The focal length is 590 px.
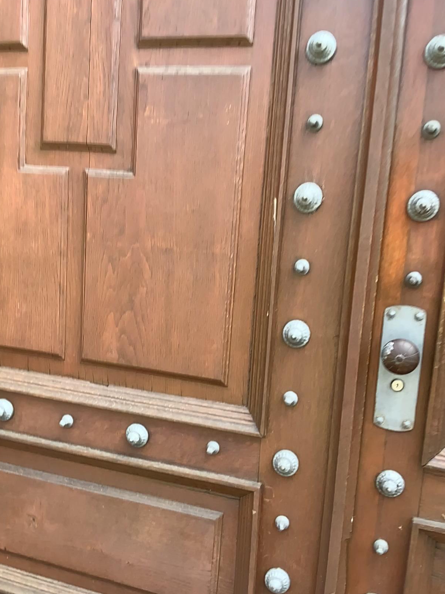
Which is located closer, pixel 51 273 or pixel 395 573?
pixel 395 573

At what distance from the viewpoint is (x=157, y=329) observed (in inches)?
57.7

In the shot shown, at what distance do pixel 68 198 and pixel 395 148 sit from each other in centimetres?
80

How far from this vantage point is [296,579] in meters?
1.41

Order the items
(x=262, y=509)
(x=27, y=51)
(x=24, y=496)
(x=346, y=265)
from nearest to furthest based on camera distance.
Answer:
(x=346, y=265) < (x=262, y=509) < (x=27, y=51) < (x=24, y=496)

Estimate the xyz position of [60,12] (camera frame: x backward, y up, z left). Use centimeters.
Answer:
(-146, 70, 40)

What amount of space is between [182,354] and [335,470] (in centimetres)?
45

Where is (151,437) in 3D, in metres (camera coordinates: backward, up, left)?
(-1.49, -0.36, 0.18)

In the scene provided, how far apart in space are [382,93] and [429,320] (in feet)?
1.61

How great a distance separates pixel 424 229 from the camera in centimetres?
126

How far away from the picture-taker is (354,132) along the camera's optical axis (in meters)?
1.28

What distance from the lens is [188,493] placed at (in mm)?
1495

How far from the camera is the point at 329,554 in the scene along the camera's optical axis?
4.50 ft

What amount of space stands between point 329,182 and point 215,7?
1.55 feet

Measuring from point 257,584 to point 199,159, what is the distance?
1.04 m

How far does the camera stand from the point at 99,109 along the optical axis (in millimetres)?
1446

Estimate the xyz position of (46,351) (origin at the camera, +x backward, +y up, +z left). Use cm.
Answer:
(-157, -15, 47)

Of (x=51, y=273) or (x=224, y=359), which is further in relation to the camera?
(x=51, y=273)

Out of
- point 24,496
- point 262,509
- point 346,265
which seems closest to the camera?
point 346,265

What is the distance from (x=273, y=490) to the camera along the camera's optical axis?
1.40 meters

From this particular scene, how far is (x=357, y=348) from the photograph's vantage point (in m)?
1.29

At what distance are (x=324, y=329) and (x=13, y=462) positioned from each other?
964 mm
